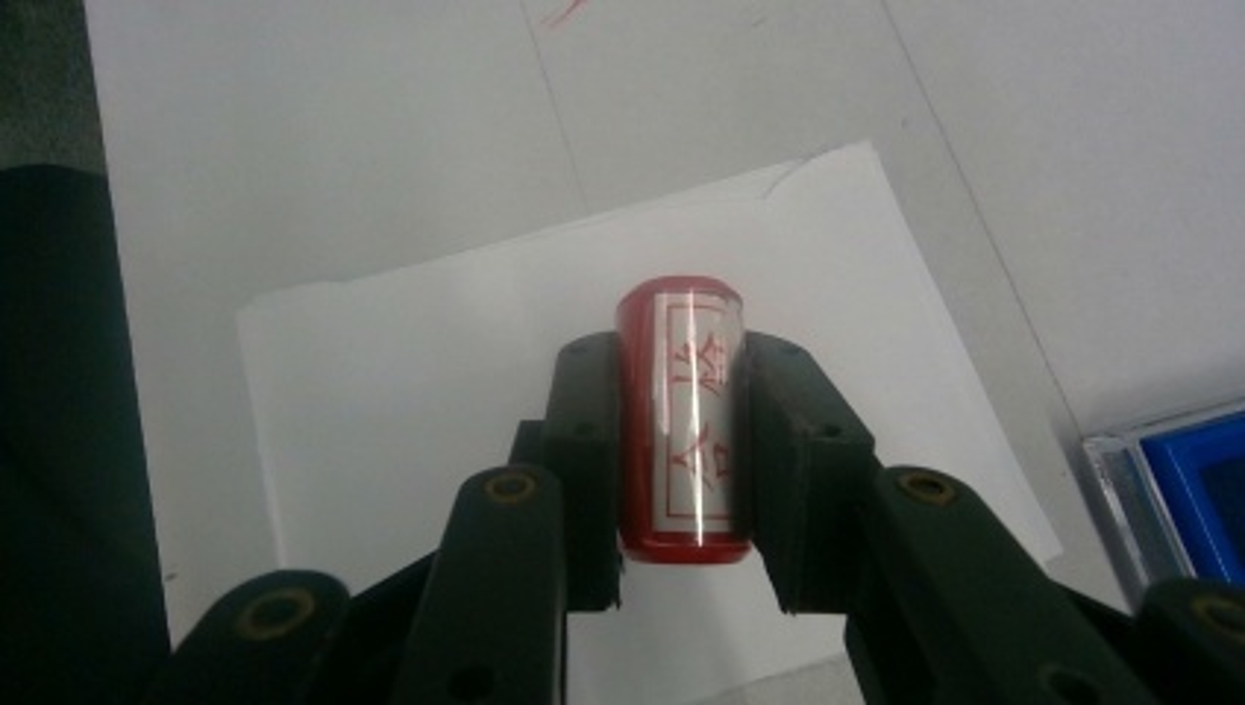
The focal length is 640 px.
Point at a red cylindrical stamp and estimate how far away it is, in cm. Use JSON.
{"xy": [679, 312], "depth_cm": 9.7}
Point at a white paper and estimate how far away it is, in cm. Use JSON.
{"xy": [400, 359], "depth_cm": 14.0}
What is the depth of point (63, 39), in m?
0.936
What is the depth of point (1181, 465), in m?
0.126
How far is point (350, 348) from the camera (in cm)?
14.1
